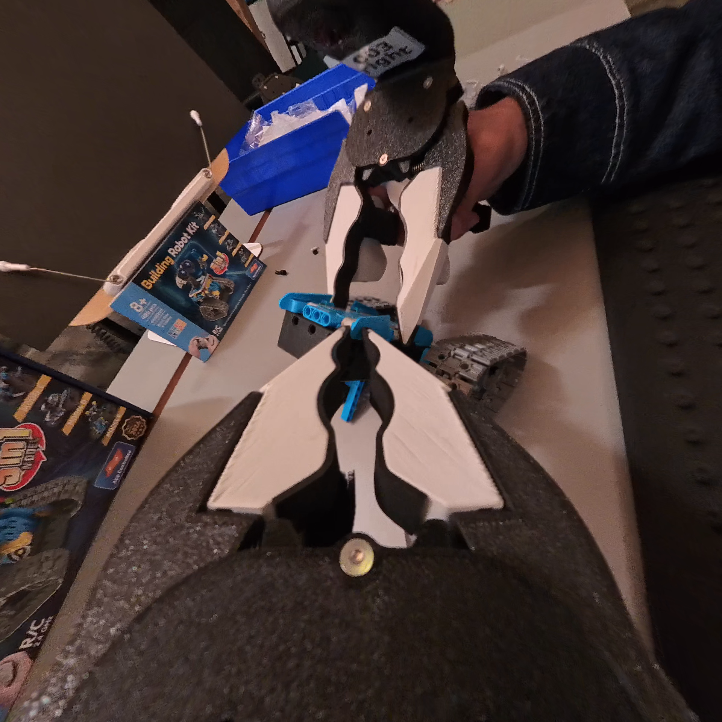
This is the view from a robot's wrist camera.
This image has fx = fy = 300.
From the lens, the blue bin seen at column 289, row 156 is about 50.6 centimeters away.
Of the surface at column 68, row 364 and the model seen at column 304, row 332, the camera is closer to the model seen at column 304, row 332.
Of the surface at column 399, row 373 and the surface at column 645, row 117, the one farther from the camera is the surface at column 645, row 117.
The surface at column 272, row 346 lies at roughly 39.1 centimeters from the camera.
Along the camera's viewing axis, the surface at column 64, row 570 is 32.0 centimeters out.
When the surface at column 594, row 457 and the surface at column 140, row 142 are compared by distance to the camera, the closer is the surface at column 594, row 457.
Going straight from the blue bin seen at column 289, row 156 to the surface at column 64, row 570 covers 62.3 centimeters.
